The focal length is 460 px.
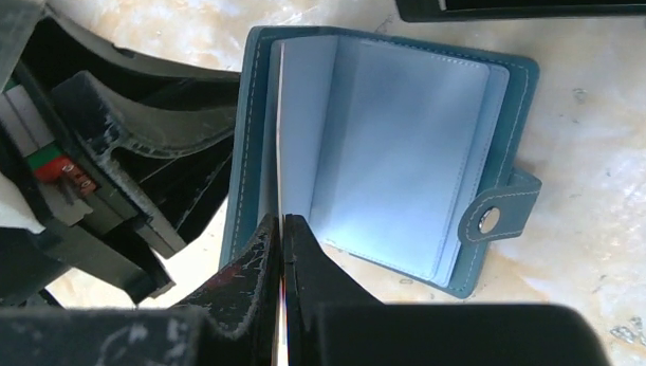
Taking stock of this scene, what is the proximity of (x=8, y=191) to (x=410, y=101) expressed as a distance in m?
0.142

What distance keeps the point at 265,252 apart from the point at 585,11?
0.383 ft

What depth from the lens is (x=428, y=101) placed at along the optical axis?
0.184 meters

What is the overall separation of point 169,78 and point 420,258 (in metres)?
0.129

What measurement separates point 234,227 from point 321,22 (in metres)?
0.105

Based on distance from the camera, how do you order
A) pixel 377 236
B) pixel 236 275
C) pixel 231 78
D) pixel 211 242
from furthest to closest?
1. pixel 211 242
2. pixel 377 236
3. pixel 231 78
4. pixel 236 275

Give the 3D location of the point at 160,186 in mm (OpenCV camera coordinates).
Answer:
(-59, 1, 164)

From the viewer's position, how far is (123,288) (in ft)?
0.525

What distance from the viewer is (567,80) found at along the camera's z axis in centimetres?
17.0

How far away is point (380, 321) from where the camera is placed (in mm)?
34

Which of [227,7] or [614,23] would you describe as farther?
[227,7]

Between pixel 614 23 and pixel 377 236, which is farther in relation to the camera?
pixel 377 236

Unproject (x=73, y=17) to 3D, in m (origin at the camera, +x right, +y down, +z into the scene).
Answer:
(-0.154, -0.102, 0.267)

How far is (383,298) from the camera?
9.01 inches

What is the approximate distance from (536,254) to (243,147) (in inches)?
5.09

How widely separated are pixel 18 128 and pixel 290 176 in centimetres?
9.5

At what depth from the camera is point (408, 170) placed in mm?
194

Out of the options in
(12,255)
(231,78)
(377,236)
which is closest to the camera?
(12,255)

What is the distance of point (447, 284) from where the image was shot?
0.678 feet

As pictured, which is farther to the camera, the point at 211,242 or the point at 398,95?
the point at 211,242

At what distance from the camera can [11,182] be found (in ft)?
0.321

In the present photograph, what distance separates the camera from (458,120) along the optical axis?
182 mm

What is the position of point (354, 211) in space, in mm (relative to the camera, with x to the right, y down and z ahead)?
(14, 12, 209)
